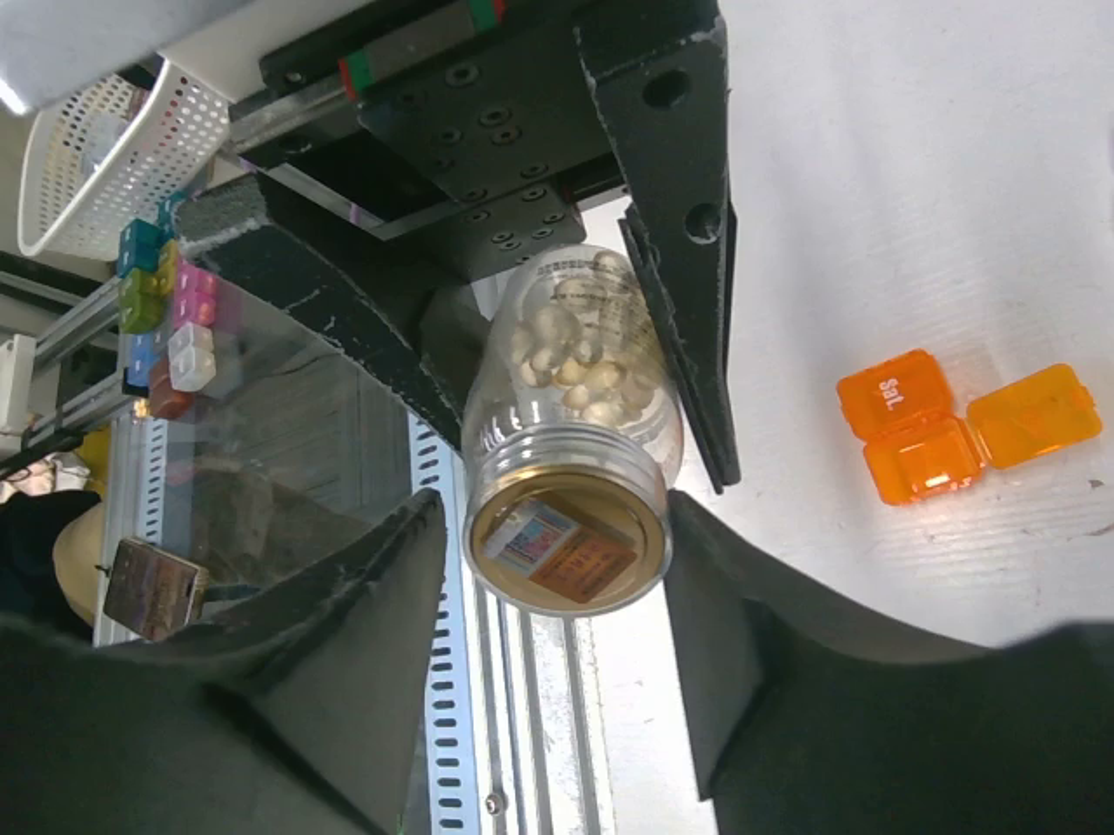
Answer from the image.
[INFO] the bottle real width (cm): 4.8
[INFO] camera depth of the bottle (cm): 12.8
